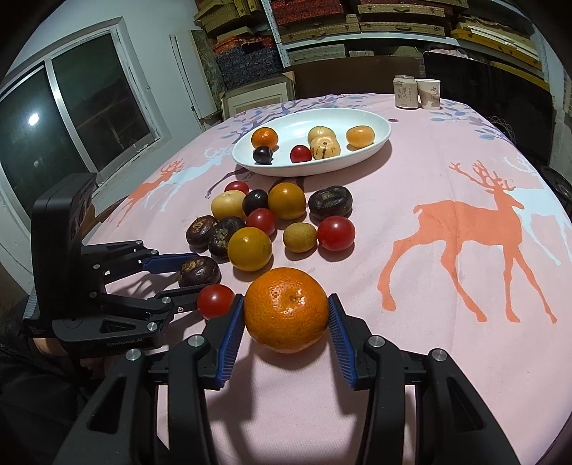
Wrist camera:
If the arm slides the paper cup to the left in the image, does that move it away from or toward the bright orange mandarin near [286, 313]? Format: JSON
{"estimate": "toward"}
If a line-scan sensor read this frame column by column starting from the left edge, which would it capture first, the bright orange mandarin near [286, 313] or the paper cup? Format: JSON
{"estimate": "the bright orange mandarin"}
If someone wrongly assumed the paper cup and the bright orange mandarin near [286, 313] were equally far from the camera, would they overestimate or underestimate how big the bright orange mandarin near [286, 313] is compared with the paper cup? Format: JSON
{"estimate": "overestimate"}
